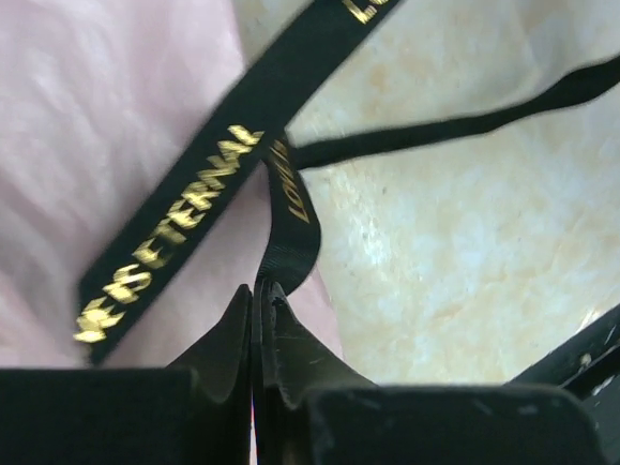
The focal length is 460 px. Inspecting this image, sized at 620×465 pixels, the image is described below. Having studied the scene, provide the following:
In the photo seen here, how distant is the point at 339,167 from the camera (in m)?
0.264

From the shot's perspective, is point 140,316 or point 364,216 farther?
point 364,216

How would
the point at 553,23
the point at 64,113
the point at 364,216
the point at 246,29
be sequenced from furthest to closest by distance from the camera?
the point at 553,23, the point at 364,216, the point at 246,29, the point at 64,113

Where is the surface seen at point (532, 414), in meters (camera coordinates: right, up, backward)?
(0.015, -0.013, -0.034)

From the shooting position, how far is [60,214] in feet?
0.488

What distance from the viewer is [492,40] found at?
28.7 centimetres

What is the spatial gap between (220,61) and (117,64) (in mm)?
35

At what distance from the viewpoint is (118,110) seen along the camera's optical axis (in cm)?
15.6

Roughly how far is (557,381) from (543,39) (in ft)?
0.724

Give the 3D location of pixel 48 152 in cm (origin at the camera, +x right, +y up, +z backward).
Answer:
(-8.7, 2.7, -14.6)

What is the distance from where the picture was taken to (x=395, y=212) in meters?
0.277

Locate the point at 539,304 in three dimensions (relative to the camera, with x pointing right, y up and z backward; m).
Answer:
(0.146, -0.047, -0.313)

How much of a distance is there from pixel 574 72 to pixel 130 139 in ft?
0.921

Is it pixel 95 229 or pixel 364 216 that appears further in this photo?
pixel 364 216

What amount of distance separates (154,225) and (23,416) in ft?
0.447

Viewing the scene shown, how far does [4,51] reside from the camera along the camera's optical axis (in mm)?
136

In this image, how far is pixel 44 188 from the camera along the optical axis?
0.145m

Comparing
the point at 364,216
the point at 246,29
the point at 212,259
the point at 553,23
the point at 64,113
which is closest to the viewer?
the point at 64,113

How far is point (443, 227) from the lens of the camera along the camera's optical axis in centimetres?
28.7

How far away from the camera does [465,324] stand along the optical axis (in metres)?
0.297

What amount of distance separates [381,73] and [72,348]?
212 millimetres

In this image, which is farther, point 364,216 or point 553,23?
point 553,23
